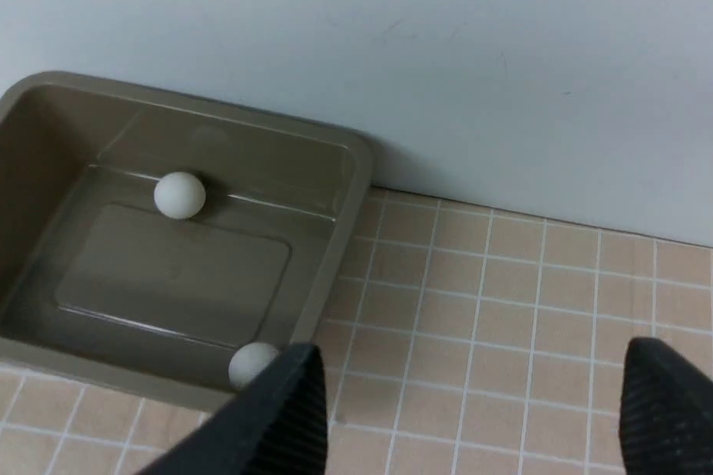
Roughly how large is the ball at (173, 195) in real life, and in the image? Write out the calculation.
Real size ≈ 4.1 cm
Endpoints: (154, 195), (205, 195)
Size in pixels = 205 − 154 = 51 px
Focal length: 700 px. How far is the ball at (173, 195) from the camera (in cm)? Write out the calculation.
Distance = focal length × real size ÷ size in pixels = 700 × 4.1 ÷ 51 = 56.3 cm
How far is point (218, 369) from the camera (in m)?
0.55
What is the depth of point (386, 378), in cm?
54.3
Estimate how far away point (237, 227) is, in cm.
60.7
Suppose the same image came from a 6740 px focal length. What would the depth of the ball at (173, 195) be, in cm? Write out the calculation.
Distance = focal length × real size ÷ size in pixels = 6740 × 4.1 ÷ 51 = 541.8 cm
